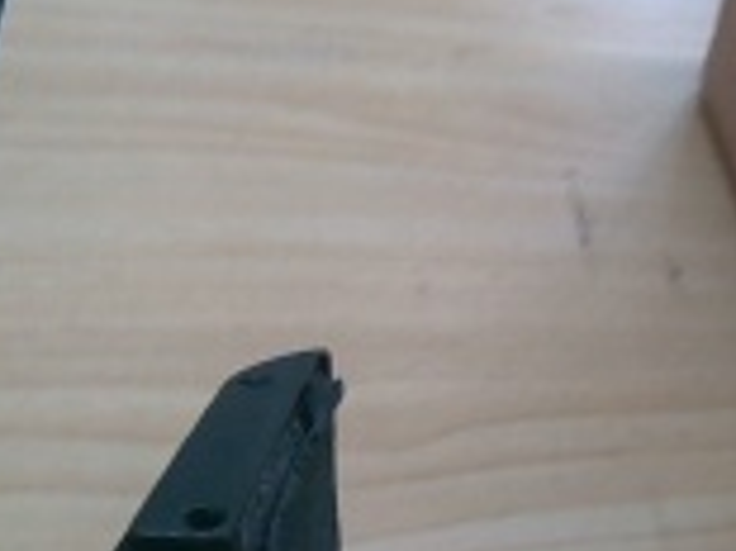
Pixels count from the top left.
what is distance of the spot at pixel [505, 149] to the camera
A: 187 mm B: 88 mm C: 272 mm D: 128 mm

C: 272 mm

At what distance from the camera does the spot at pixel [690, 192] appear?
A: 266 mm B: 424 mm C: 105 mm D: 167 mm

A: 266 mm

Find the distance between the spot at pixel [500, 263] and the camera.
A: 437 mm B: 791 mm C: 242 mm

C: 242 mm

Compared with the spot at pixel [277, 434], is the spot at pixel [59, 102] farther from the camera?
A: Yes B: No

A: Yes

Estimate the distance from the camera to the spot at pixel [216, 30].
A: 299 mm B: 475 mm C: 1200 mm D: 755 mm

A: 299 mm

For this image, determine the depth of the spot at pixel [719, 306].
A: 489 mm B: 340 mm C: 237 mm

C: 237 mm

